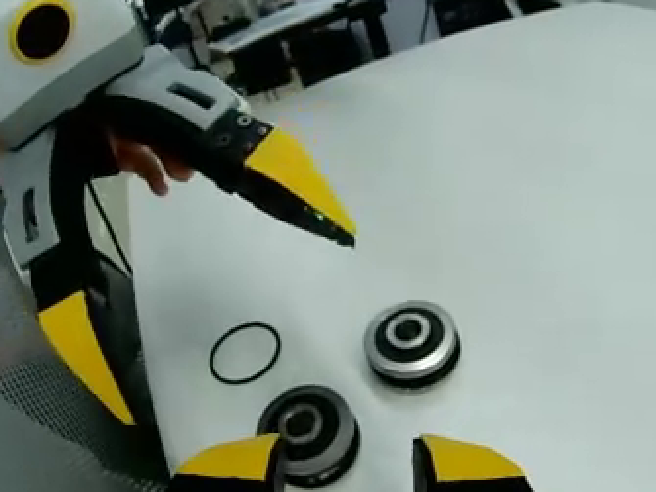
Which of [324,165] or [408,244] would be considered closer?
[408,244]

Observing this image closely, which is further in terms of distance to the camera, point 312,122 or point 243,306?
point 312,122

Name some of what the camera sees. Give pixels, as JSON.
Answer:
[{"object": "loose black rubber ring", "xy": [243, 353]}]

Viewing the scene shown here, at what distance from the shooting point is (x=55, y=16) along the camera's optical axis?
11.5cm

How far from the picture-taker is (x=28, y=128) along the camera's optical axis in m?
0.135

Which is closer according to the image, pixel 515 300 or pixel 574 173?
pixel 515 300

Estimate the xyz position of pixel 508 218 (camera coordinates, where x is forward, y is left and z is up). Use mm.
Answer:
(250, -116, 17)

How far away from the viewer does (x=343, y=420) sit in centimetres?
15.8

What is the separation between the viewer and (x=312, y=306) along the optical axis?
24.0 cm

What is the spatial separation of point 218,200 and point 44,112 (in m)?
0.248

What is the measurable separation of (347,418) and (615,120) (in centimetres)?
35.1

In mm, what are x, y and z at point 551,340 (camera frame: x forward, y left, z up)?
(174, -106, -46)

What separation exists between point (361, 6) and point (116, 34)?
0.632 meters

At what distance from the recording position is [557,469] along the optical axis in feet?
0.417

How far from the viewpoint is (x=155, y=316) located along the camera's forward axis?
0.274 meters

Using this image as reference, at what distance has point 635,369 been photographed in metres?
0.144

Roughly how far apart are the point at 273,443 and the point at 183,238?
0.910 feet

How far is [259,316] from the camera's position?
247mm
